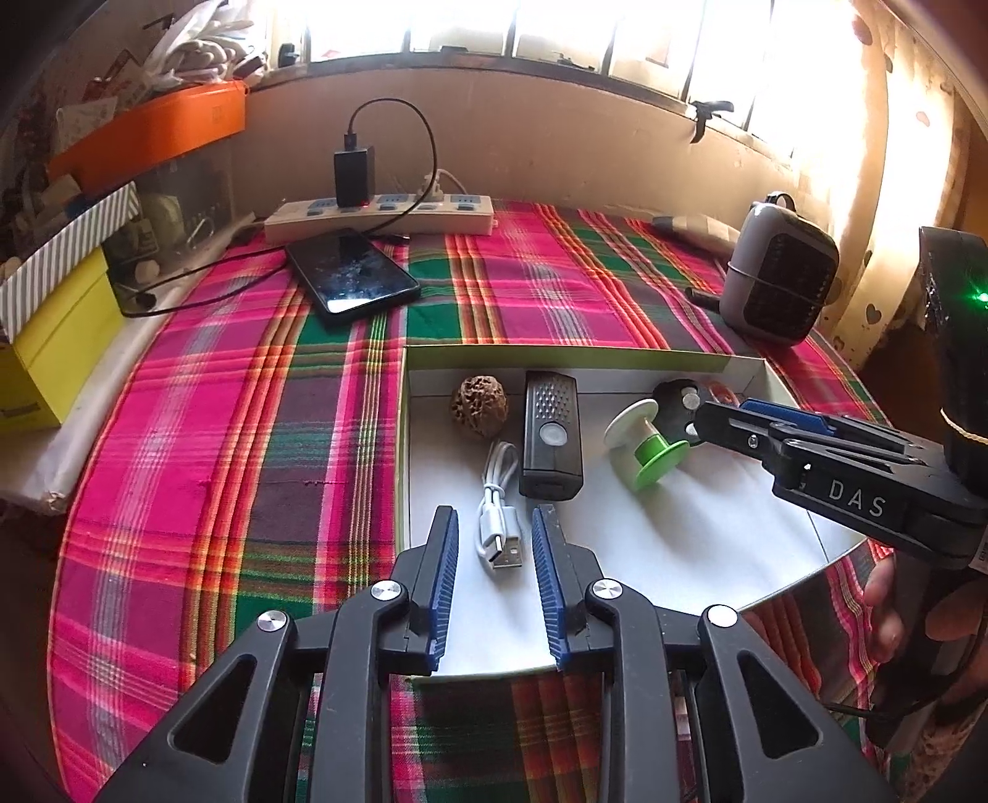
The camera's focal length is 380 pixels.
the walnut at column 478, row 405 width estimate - 2.7 centimeters
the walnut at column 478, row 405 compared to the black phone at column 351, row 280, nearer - the walnut
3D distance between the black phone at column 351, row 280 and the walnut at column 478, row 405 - 17.3 centimeters
